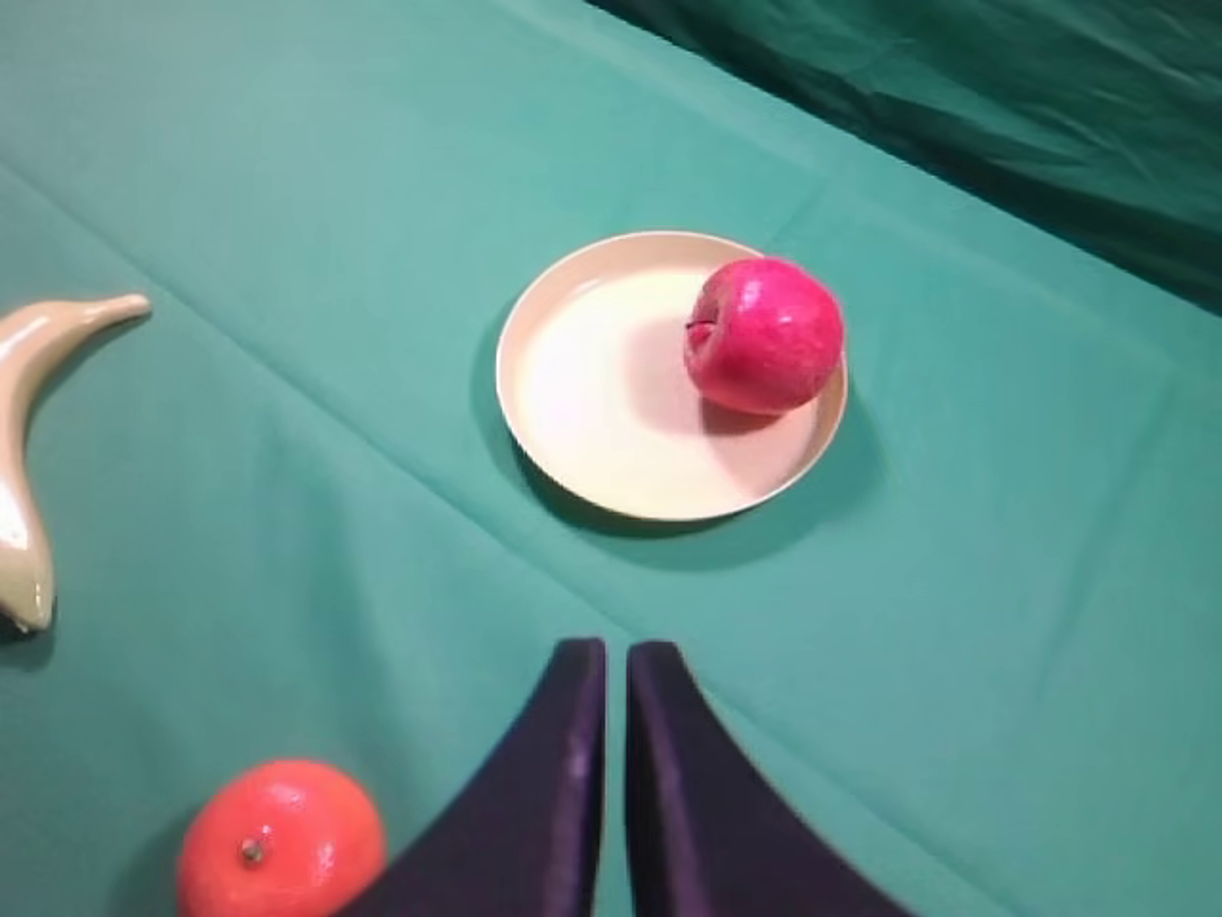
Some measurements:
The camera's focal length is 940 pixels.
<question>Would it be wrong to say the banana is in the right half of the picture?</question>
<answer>yes</answer>
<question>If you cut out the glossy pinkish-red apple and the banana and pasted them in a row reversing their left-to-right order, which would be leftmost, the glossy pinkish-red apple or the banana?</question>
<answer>the glossy pinkish-red apple</answer>
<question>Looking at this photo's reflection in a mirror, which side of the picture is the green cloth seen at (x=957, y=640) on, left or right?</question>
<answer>left</answer>
